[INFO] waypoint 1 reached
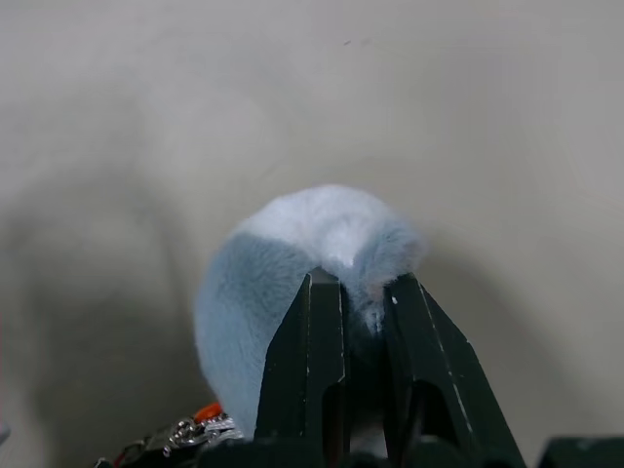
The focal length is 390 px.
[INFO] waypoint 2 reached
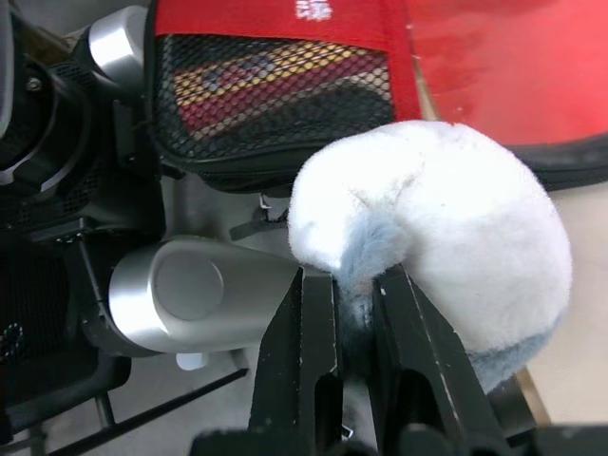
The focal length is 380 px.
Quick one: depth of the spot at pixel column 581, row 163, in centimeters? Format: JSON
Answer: {"estimate_cm": 15.1}
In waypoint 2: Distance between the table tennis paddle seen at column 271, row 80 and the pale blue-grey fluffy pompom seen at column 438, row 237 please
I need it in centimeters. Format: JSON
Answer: {"estimate_cm": 12.6}
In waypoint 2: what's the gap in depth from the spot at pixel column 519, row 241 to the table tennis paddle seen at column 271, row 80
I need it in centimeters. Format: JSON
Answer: {"estimate_cm": 8.8}
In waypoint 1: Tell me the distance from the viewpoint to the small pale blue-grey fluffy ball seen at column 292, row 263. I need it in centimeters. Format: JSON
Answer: {"estimate_cm": 9.3}
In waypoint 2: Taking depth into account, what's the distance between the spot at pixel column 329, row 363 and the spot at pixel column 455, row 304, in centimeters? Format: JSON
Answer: {"estimate_cm": 4.4}
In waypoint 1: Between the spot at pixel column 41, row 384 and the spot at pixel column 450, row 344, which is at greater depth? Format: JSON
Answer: {"estimate": "spot at pixel column 41, row 384"}
